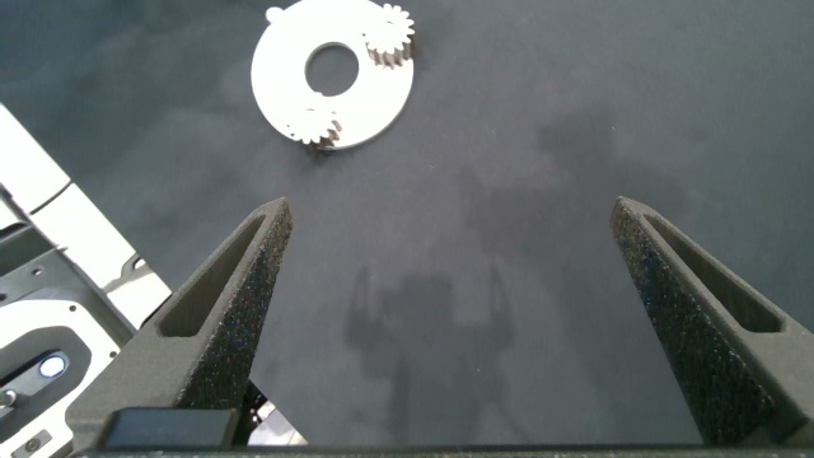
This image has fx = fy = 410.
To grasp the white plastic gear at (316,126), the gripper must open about 39 mm.
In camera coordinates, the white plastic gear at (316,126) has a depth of 320 mm.
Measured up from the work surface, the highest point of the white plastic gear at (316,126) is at 33 mm.
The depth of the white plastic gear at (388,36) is 335 mm.
